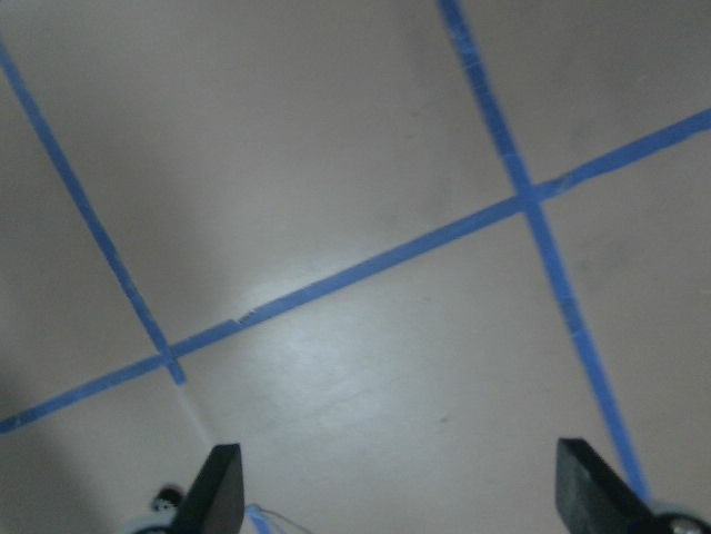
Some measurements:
farthest of point <99, 510> and point <366, 412>: point <99, 510>
est. distance point <104, 116> to point <682, 177>: 33 cm
more distant: point <232, 371> or point <682, 177>: point <232, 371>
point <422, 225> → point <232, 371> length: 16 cm
point <104, 116> depth value: 31 cm
point <366, 412> to point <99, 510> dist: 23 cm
